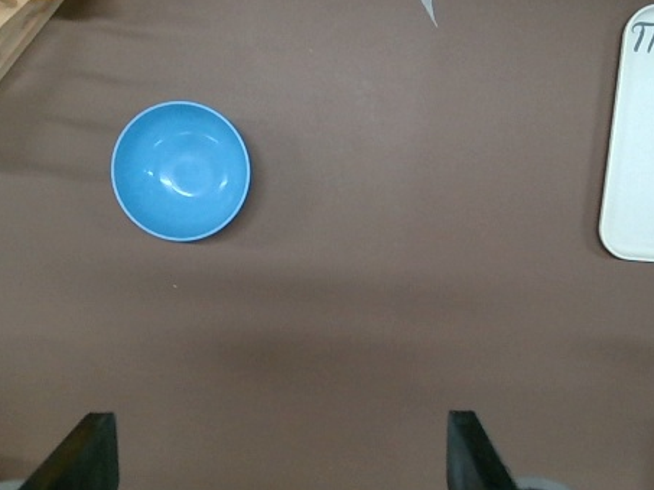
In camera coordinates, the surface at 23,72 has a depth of 57.0 centimetres.
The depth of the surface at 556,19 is 56.7 centimetres.
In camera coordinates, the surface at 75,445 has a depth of 13.1 centimetres.
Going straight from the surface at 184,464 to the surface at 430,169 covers 41.9 centimetres.
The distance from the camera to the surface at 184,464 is 62.7 centimetres.
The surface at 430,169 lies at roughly 58.7 centimetres from the camera.
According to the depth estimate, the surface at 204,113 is 53.4 centimetres from the camera.
